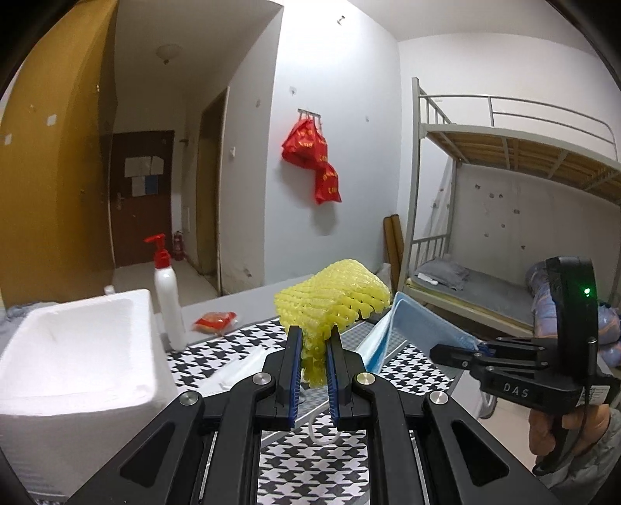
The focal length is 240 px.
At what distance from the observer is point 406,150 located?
2205mm

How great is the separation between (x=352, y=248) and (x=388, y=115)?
1.440m

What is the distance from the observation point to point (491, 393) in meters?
0.113

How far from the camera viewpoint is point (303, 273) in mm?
1774

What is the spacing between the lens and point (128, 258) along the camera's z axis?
2.881m

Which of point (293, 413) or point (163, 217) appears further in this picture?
point (163, 217)

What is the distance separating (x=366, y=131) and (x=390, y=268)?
1.373m

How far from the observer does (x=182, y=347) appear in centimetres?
36.0

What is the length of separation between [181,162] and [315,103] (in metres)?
2.660

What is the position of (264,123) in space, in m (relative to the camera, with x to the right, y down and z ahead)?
(-0.307, -0.935, 1.296)

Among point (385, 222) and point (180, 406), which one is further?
point (385, 222)

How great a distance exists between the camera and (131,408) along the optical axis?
3.33 inches

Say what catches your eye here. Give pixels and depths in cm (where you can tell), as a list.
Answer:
- pump bottle (167, 299): 32.7 cm
- yellow foam net sleeve (334, 301)
- bunk bed (488, 299): 126.1 cm
- white foam box (74, 350)
- red packet (215, 321): 42.9 cm

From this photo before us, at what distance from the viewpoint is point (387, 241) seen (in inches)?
93.49

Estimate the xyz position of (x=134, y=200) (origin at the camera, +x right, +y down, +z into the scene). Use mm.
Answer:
(-2653, -1049, 2729)

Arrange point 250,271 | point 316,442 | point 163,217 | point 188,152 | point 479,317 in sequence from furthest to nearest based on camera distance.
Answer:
point 163,217 → point 188,152 → point 250,271 → point 479,317 → point 316,442

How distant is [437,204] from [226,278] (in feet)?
7.085

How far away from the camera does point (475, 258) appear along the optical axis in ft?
6.203
